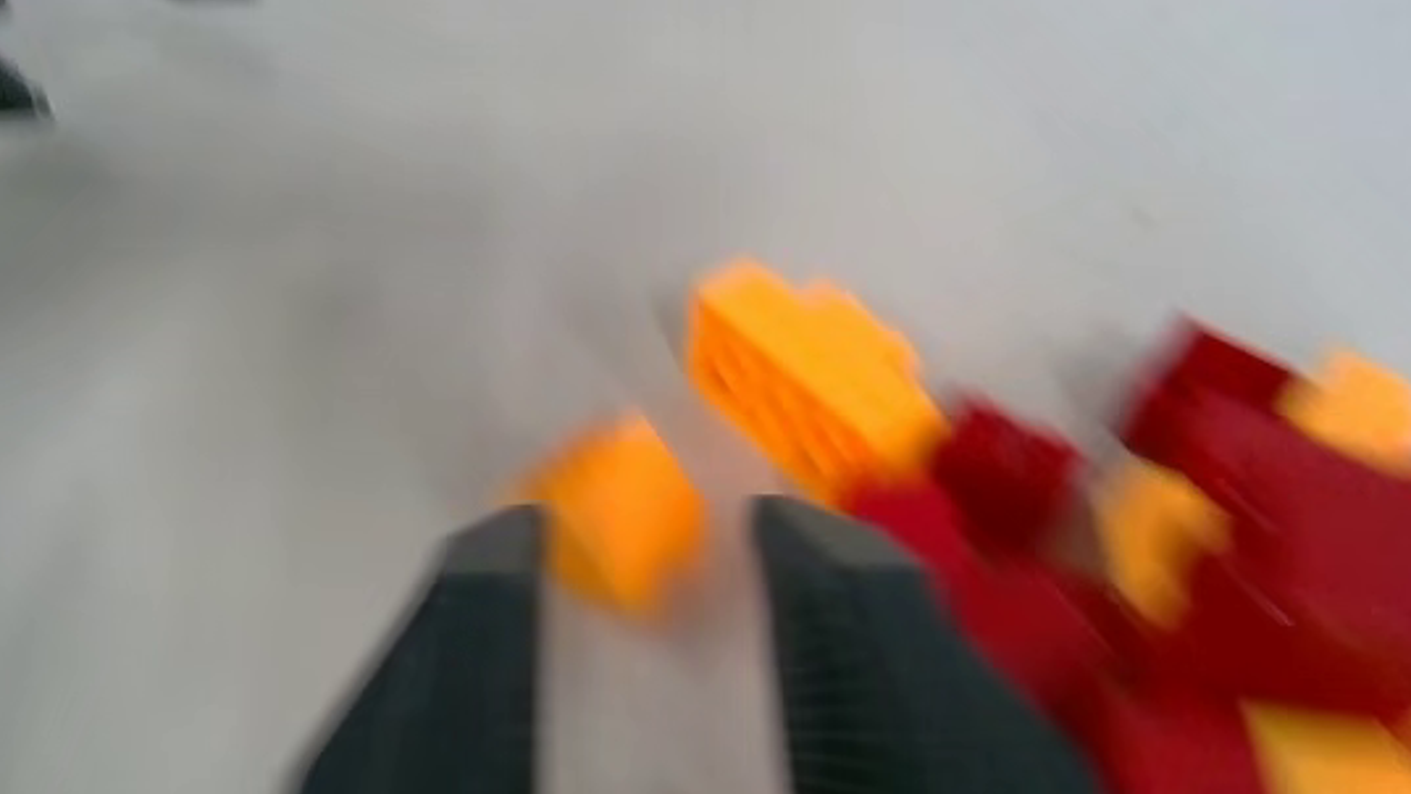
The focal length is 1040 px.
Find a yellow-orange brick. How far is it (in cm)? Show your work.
Pixel: (618, 495)
Edges: (566, 447), (667, 589)
Span in pixels = √((667 - 566)² + (589 - 447)²) = 174 px
Real span ≈ 3.4 cm
Distance from the camera = focal length · real span / span in pixels = 1040 · 3.4 / 174 = 20.3 cm
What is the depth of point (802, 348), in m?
0.210
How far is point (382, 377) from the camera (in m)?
0.244
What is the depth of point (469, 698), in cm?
6.8
